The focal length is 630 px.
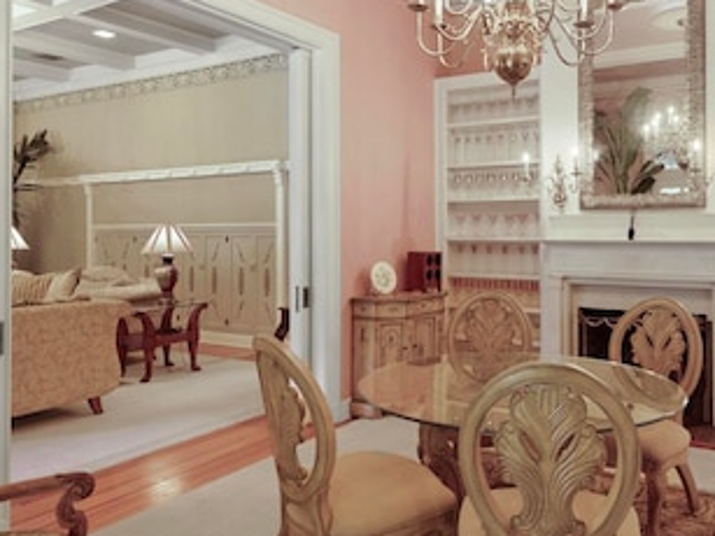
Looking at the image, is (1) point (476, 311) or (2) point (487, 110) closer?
(1) point (476, 311)

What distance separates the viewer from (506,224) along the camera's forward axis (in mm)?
5340

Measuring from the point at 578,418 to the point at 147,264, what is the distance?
288 inches

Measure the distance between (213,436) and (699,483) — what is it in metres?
2.98

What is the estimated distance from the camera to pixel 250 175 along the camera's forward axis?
7498 mm

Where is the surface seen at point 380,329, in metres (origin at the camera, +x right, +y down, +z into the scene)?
(0.20, 0.42, 4.63)

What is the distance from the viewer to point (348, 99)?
455cm

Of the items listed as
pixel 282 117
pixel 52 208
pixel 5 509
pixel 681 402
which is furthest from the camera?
pixel 52 208

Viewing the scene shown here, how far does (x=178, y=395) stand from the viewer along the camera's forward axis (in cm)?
553

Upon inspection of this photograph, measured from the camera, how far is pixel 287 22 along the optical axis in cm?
395

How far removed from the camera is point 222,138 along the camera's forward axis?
7617 mm

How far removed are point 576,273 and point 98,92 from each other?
22.7 feet

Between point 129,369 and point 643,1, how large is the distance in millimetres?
5547

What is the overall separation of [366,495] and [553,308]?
2745 mm

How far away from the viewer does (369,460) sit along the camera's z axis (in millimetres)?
2498

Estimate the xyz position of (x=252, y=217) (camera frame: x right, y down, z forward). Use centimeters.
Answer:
(-113, -61, 750)

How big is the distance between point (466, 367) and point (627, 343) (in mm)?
2254

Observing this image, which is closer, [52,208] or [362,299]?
[362,299]

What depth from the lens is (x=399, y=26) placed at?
5.00 meters

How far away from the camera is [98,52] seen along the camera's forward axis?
7.80 m

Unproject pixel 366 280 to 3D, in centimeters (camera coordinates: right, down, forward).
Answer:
(11, 8, 483)

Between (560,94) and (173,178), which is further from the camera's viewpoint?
(173,178)

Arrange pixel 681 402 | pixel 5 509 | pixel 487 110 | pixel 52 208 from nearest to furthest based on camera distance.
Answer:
pixel 681 402 < pixel 5 509 < pixel 487 110 < pixel 52 208
